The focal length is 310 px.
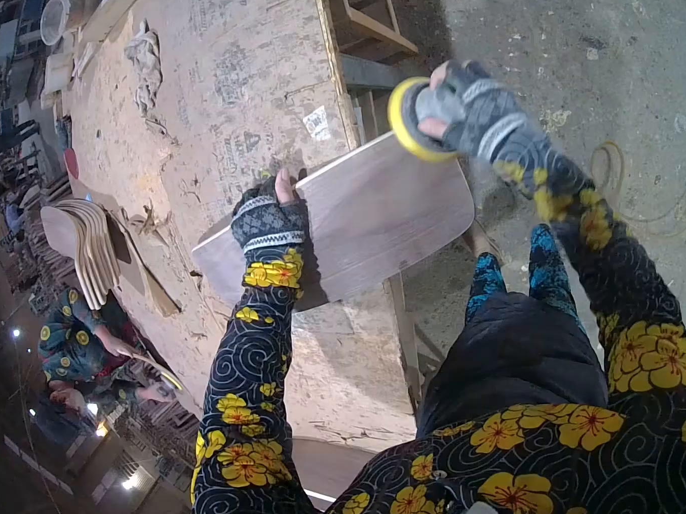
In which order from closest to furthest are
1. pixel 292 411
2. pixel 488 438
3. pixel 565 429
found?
pixel 565 429, pixel 488 438, pixel 292 411

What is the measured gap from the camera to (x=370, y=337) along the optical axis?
0.52 m

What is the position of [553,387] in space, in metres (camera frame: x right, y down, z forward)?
(0.322, 0.207, 0.369)

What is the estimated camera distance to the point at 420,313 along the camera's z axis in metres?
1.41

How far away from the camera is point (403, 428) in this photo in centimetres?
63.1

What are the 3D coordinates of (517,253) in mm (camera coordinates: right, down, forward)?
(696, -16, 1105)

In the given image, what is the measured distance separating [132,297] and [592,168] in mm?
1705

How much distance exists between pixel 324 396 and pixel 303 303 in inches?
12.64

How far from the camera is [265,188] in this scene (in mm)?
373

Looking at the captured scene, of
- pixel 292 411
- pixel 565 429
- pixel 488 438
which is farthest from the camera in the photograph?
pixel 292 411

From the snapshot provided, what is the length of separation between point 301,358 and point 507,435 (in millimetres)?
484

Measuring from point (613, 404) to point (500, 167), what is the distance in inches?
10.05

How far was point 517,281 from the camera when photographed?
1.13 m

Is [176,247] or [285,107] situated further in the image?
[176,247]

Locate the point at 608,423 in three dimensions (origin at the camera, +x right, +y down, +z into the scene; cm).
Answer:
(19.1, 12.6, 13.9)

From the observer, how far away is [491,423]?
251mm

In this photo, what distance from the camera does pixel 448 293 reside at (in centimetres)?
132.4

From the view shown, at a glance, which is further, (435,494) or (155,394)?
(155,394)

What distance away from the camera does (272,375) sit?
350 mm

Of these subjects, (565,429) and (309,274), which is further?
(309,274)

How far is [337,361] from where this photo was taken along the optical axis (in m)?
0.59

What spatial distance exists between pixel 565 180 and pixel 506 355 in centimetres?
38.7

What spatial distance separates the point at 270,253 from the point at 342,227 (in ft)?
0.33
